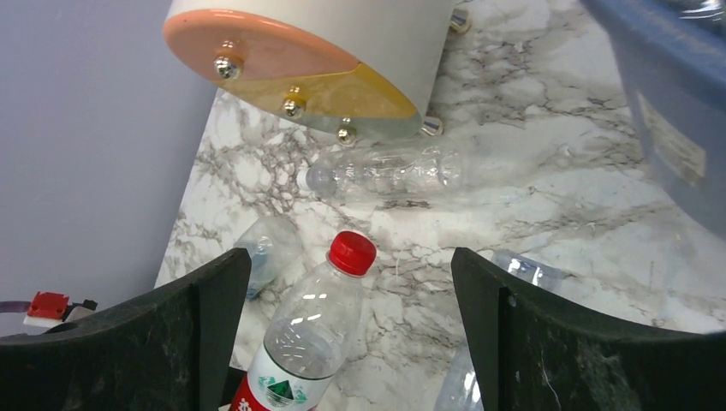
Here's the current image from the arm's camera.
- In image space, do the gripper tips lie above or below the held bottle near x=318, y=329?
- above
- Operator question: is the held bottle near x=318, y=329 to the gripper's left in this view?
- yes
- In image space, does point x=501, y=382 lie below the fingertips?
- yes
